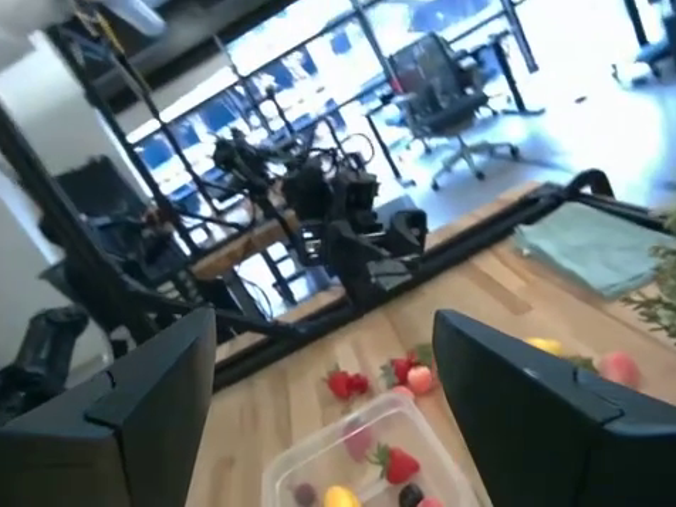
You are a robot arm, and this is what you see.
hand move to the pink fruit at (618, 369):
283 mm right; 192 mm down; 258 mm forward
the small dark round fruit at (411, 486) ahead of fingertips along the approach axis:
231 mm
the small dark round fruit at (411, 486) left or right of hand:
right
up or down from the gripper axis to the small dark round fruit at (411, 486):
down
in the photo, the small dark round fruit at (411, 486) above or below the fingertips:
below
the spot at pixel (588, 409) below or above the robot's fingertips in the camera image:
below
